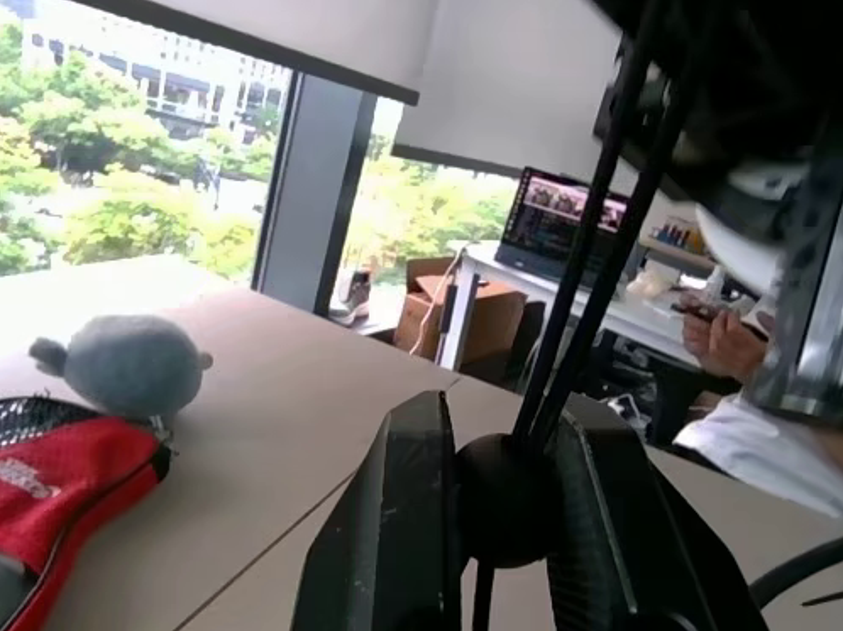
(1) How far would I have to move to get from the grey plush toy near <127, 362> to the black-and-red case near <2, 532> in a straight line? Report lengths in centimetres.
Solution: 14.4 cm.
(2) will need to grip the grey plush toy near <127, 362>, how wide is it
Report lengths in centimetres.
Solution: 7.8 cm.
